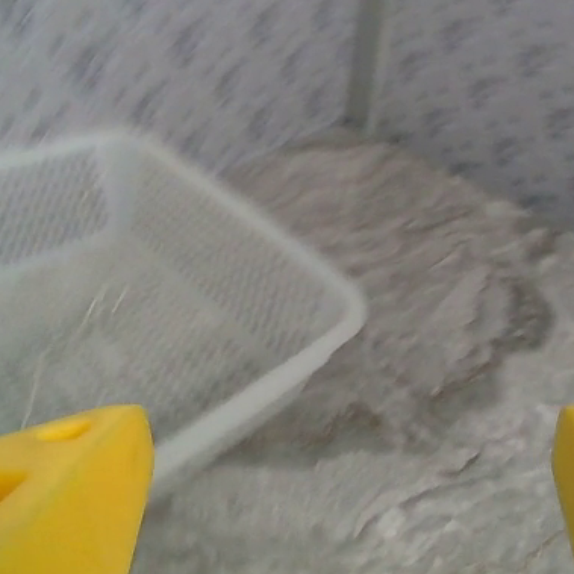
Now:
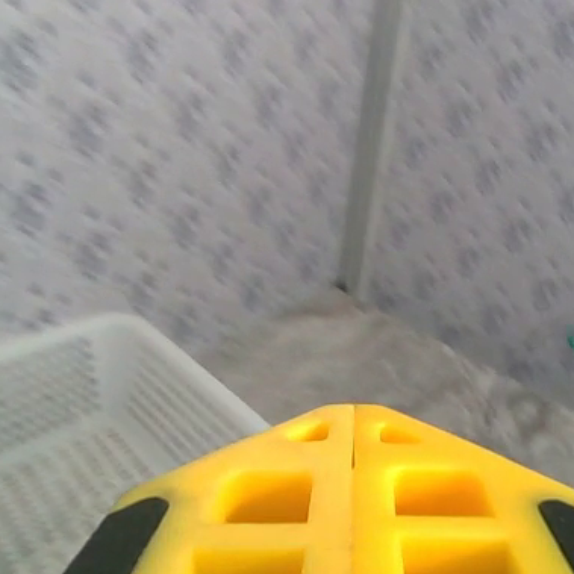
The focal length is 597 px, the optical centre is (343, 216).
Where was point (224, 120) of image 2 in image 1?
out of view
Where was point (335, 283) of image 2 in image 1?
[343, 119]
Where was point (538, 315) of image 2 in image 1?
[550, 145]
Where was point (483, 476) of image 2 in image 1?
on the gripper
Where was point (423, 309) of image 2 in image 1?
[432, 145]
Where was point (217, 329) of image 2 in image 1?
[222, 159]
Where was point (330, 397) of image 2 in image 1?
[340, 220]
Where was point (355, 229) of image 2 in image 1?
[362, 62]
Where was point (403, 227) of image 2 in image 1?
[413, 59]
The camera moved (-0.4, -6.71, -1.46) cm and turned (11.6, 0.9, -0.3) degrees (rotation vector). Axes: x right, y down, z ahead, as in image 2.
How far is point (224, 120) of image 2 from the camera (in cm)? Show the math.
In image 1: out of view, so can't triangulate
Depth ≈ 67.4 cm
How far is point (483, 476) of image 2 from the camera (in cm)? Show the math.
In image 1: it moves with the camera, so can't triangulate
Depth ≈ 6.9 cm
